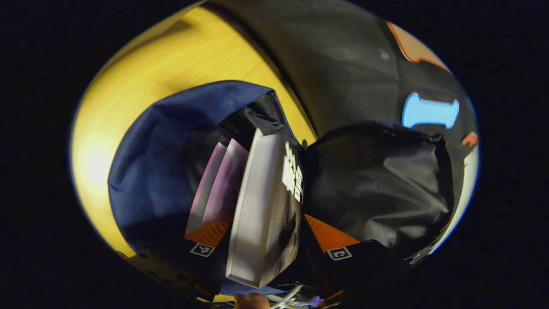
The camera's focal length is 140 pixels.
Which of point [344, 252] and point [321, 240] is at the greater distance from the camera? Point [321, 240].
Which of point [342, 246] and point [216, 225] is at the greater distance from the camera? Point [216, 225].
What's the depth to point [212, 231]? Approximately 8.9 cm.
dist point [321, 240] to point [344, 252]? Approximately 2.6 cm.
